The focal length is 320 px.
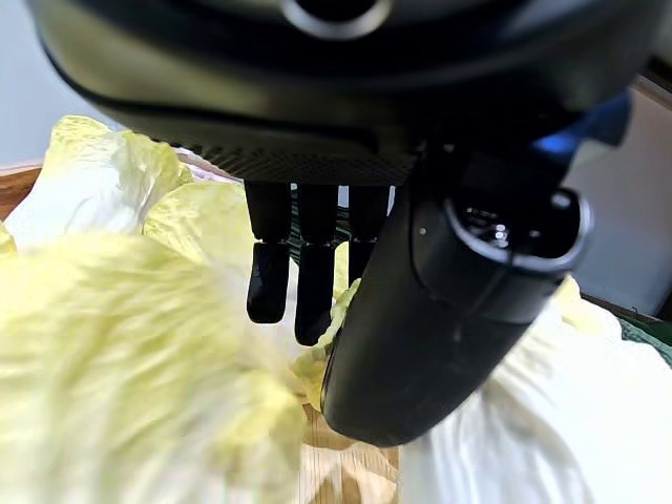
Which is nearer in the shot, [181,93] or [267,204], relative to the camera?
[181,93]

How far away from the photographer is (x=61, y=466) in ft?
0.287

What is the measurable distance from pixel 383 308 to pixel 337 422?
0.147ft

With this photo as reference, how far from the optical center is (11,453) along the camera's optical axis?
0.269ft

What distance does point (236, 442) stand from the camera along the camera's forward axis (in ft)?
0.367

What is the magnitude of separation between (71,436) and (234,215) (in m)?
0.157

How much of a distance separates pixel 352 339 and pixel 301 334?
3.01 inches

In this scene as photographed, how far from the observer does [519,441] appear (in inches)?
3.11

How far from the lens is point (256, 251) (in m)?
0.149

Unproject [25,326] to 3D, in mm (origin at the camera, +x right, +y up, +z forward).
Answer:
(-109, -21, 106)

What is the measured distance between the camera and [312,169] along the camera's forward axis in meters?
0.081

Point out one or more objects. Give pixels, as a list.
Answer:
- cabbage leaves (106, 345)

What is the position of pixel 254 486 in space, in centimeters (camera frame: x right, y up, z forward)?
(-3.2, -7.4, 10.7)

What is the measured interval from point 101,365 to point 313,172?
0.100m

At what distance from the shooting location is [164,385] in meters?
0.116

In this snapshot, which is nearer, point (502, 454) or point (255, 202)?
point (502, 454)

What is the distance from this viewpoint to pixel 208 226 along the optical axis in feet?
0.728

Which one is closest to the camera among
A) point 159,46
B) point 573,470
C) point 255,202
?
point 159,46
